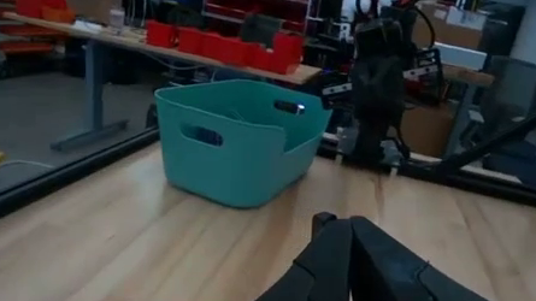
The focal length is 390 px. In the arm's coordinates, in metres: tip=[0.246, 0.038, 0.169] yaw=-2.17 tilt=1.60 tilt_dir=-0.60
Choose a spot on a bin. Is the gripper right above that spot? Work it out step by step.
Bin: pixel (239, 139)
Where the gripper would land: below the image
Gap right in the image ~ -0.092 m
Gap up in the image ~ 0.349 m
Image right, in the arm's axes = (cos(yaw), sin(yaw)) = (cos(-2.17), sin(-2.17)) = (-0.564, -0.826)
Image up, in the arm's axes = (-sin(yaw), cos(yaw)) = (0.826, -0.564)
Move = gap right * image right + gap up * image up = -0.092 * (-0.564, -0.826) + 0.349 * (0.826, -0.564) = (0.340, -0.121) m
Target = tip + move = (0.246, 0.038) + (0.340, -0.121) = (0.586, -0.083) m
Length of the move = sqrt(0.340**2 + (-0.121)**2) = 0.361 m
Lined up (within 0.02 m)? 0.361 >= 0.02, so no
